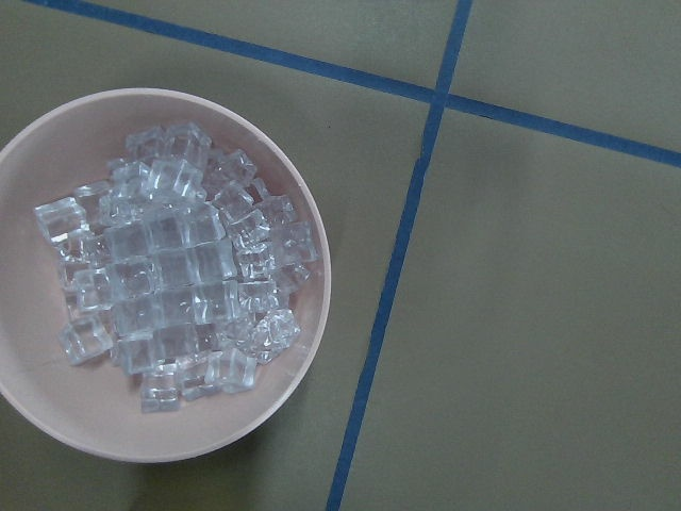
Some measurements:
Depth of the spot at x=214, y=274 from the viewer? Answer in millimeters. 298 millimeters
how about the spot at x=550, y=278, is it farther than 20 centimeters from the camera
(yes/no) yes
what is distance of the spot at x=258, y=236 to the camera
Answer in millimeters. 304 millimeters
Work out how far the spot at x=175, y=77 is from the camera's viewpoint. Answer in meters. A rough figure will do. 0.35 meters
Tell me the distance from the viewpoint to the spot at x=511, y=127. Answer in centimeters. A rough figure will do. 35 centimeters
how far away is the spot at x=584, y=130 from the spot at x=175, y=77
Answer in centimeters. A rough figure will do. 30 centimeters
